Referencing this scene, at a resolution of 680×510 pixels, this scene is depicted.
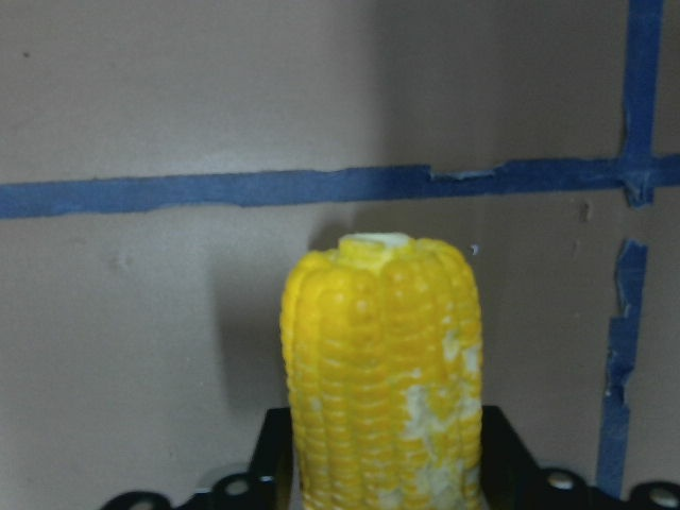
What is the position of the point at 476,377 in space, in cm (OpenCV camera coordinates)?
(3.2, 2.9, 11.7)

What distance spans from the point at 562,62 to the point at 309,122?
0.247 ft

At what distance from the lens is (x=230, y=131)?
14.2 centimetres

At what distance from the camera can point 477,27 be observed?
0.456 ft

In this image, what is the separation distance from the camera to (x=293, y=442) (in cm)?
14.2

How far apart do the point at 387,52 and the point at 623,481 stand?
169 mm

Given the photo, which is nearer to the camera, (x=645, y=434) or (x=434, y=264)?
(x=434, y=264)

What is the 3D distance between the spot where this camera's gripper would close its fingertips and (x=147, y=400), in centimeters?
7.7

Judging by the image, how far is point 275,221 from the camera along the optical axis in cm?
14.9

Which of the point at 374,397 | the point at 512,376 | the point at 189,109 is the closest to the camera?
the point at 374,397

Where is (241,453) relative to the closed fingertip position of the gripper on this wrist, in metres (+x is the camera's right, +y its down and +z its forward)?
(-0.047, 0.009, 0.006)

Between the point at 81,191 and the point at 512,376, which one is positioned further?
the point at 512,376

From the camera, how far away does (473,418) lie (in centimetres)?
11.8

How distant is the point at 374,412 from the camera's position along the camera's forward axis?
0.360 ft

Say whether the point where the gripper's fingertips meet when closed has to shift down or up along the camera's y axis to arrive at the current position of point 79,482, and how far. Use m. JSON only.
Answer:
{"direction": "down", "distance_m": 0.019}

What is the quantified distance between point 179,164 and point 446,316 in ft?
0.290

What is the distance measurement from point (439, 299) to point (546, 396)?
84mm

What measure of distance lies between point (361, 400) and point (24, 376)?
0.116 metres

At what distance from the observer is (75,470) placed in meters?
0.165

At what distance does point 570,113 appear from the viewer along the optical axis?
146 millimetres

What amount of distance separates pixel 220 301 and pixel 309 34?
0.272ft

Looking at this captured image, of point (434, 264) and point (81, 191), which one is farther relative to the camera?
point (81, 191)

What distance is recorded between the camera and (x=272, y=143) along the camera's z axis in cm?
14.4

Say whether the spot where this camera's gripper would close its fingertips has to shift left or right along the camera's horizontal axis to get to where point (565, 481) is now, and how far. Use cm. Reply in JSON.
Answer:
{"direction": "right", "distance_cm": 3.6}

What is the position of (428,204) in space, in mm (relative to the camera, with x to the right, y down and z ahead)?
(26, -16, 150)

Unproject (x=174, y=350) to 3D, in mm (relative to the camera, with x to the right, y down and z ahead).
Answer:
(-54, 30, 157)

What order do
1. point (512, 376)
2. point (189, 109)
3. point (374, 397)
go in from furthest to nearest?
1. point (512, 376)
2. point (189, 109)
3. point (374, 397)
